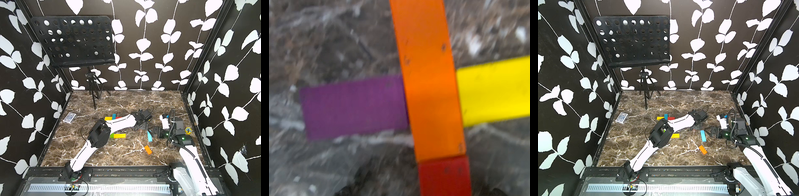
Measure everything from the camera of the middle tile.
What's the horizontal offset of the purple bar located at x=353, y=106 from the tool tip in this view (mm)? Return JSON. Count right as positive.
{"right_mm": -35}

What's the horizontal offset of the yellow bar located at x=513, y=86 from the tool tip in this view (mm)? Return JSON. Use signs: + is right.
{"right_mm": 53}

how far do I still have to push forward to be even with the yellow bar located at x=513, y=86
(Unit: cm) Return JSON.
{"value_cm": 1.4}

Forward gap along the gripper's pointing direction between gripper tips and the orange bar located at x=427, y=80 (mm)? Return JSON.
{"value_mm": 16}

